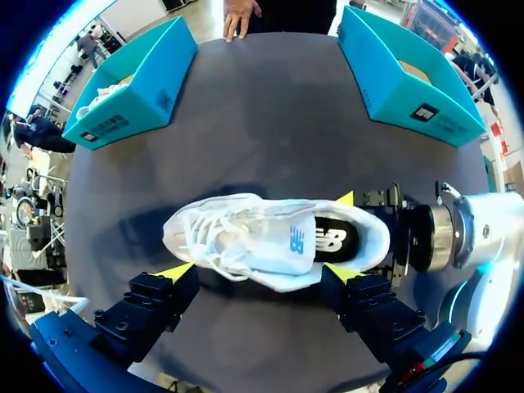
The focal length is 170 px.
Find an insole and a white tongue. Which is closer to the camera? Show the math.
Insole: at (337, 235), depth ≈ 20.6 cm
White tongue: at (279, 246), depth ≈ 16.2 cm
Depths: 16.2 < 20.6
Closer to the camera: white tongue
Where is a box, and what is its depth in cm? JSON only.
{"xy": [142, 110], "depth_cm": 23.9}
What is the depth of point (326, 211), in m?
0.191
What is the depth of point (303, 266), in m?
0.152
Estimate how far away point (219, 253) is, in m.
0.173
